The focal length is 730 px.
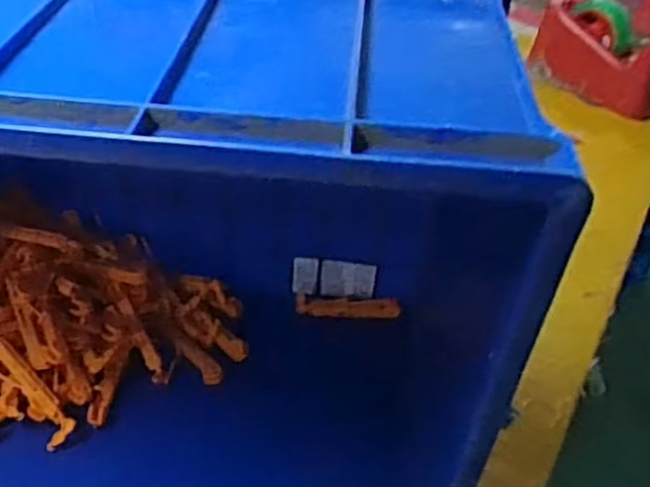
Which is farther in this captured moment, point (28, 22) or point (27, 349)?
point (27, 349)

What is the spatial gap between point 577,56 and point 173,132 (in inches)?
37.58

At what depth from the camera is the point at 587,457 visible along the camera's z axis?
3.610ft

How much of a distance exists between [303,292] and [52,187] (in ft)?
0.861

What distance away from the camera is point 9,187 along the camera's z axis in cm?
66.4

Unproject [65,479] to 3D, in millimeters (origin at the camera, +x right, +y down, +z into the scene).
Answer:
(-227, 207, 612)

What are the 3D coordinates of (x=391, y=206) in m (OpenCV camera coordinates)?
(0.061, -0.034, 0.704)

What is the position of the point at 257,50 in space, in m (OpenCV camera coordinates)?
(-0.041, -0.115, 0.438)

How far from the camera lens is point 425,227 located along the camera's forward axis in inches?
27.68

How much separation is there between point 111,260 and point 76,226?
5.8cm

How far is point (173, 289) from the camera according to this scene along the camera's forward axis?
0.703m

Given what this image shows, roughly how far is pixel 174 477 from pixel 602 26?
2.845ft

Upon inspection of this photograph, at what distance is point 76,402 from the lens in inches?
23.08

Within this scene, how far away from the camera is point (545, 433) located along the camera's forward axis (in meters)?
0.654

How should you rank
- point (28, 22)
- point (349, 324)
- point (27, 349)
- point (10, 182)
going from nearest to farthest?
point (28, 22) < point (27, 349) < point (10, 182) < point (349, 324)

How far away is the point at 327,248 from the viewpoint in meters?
0.719

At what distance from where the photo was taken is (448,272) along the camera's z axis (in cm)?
69.9

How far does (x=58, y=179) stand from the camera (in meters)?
0.678

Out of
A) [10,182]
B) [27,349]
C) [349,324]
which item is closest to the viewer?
[27,349]

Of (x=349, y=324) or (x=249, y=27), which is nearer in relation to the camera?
(x=249, y=27)

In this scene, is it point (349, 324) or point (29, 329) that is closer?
point (29, 329)

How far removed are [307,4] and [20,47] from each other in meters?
0.194

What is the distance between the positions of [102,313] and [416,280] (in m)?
0.297
